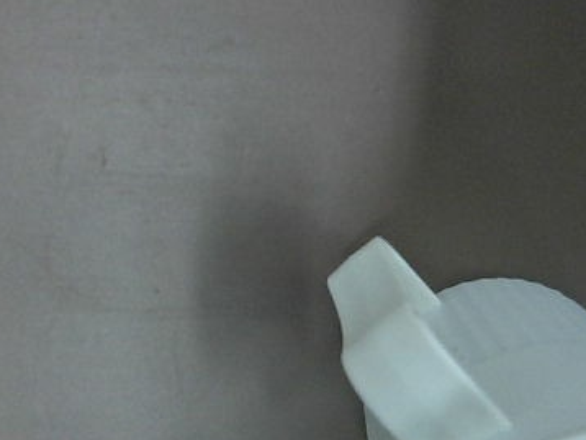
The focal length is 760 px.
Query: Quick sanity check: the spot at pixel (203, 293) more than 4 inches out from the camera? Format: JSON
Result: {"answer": true}
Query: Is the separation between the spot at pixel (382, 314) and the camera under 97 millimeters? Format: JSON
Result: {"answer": false}
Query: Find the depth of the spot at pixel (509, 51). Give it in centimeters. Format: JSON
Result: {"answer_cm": 20.5}
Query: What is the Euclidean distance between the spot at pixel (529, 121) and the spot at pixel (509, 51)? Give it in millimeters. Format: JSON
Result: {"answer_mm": 20}
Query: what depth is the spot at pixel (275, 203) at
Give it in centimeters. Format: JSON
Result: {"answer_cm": 21.3}
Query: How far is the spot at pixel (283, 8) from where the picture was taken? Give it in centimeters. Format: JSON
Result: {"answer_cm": 20.1}
